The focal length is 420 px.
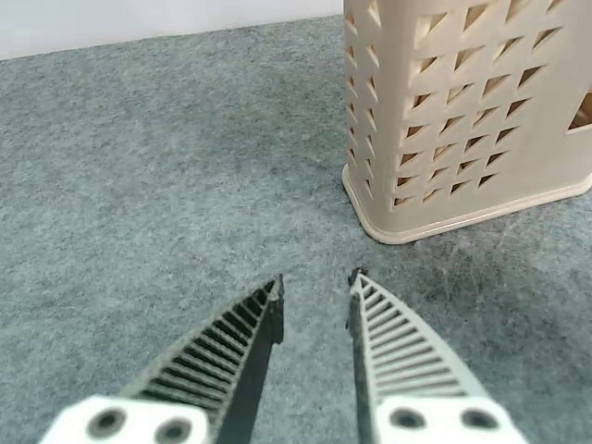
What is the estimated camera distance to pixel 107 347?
21.7 cm

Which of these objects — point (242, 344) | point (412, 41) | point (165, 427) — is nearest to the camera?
point (165, 427)

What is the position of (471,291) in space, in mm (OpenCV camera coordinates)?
(90, 36, 214)

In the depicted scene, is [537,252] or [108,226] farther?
[108,226]

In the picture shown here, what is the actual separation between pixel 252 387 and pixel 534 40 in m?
0.153

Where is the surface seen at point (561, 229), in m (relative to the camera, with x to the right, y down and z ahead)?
(0.147, 0.005, 0.232)

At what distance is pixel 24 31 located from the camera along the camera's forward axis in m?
0.403

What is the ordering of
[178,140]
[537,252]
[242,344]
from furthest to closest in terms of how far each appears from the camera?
[178,140]
[537,252]
[242,344]

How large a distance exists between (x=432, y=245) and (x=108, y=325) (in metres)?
0.182

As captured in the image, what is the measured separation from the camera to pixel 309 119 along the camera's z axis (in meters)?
0.313

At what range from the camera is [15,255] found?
26.0cm

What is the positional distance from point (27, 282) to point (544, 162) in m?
0.296

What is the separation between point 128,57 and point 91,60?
37 mm

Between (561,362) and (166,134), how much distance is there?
287mm

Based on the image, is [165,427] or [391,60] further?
[391,60]

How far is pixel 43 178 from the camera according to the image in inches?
11.90

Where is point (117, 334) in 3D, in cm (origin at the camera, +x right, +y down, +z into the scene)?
(-9.4, 6.0, 22.1)

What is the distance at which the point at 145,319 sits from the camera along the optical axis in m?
0.224

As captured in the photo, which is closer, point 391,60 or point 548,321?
point 391,60

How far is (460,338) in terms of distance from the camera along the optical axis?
20.0 cm

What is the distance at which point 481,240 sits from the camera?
0.233 meters

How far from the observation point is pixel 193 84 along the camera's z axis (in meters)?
0.358

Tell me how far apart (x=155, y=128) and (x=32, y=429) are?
216 millimetres
